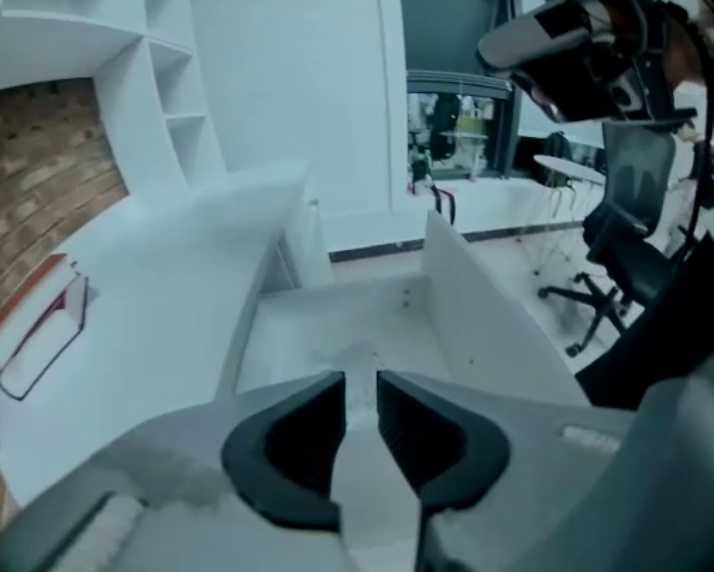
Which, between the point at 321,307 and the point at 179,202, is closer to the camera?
the point at 321,307

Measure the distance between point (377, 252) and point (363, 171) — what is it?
58.4 cm

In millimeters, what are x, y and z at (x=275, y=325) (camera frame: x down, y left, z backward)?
(68, 135, -343)

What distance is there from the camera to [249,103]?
0.702 meters

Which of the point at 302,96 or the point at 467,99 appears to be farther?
the point at 467,99

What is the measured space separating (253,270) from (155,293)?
0.413 feet

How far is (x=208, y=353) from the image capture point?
130 millimetres

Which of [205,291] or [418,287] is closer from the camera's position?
[205,291]

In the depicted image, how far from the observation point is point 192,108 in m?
0.486

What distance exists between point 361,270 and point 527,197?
1723 mm

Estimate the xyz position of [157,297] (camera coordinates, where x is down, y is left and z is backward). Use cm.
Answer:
(1.8, 21.5, -18.1)

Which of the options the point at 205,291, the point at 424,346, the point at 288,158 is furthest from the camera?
the point at 288,158

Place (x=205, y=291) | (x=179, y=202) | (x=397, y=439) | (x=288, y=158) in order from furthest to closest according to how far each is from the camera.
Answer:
(x=288, y=158)
(x=179, y=202)
(x=205, y=291)
(x=397, y=439)

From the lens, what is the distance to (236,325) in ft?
0.487

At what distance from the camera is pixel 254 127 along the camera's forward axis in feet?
2.568

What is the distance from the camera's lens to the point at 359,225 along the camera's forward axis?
1.269m

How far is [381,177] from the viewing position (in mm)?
1074

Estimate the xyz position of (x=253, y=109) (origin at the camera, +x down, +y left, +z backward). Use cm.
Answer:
(-80.2, 48.2, -72.3)

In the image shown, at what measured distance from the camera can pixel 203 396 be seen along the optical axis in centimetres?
10.8

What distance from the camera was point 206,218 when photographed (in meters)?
0.334

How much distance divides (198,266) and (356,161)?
3.327 ft

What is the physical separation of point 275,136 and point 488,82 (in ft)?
5.024

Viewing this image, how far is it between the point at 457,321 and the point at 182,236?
0.443 metres
